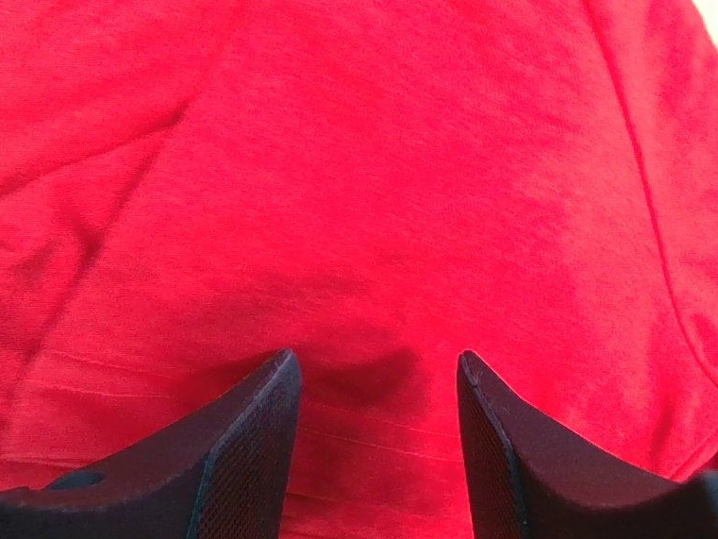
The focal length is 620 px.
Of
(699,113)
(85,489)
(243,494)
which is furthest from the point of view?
(699,113)

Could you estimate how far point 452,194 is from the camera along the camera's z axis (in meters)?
0.168

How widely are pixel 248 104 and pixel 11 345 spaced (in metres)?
0.077

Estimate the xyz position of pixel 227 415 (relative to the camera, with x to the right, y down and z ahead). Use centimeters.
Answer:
(-2.1, 2.4, 10.1)

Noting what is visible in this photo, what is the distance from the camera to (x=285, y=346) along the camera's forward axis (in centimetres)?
16.0

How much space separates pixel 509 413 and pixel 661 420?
133 mm

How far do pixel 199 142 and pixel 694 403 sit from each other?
181 millimetres

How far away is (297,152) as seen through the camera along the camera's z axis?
0.156 meters

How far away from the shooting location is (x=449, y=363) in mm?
173

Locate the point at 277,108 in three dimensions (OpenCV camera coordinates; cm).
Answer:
(-2.0, -4.0, 15.4)

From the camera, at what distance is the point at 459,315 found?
0.172 metres

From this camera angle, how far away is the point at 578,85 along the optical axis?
18.0 cm

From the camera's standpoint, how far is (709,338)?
0.676 feet

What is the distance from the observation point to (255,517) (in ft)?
0.340

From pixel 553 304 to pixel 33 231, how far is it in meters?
0.138

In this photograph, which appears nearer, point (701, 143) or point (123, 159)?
point (123, 159)

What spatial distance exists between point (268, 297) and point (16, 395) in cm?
6.0

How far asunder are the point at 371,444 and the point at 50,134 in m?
0.110

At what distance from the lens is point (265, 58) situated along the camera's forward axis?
152 millimetres

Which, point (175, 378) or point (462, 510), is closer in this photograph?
point (175, 378)

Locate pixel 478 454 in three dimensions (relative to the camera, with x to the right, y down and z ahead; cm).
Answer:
(2.1, 3.2, 10.5)

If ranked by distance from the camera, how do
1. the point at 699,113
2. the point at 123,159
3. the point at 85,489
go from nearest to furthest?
the point at 85,489, the point at 123,159, the point at 699,113

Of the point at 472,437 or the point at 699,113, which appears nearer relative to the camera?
the point at 472,437
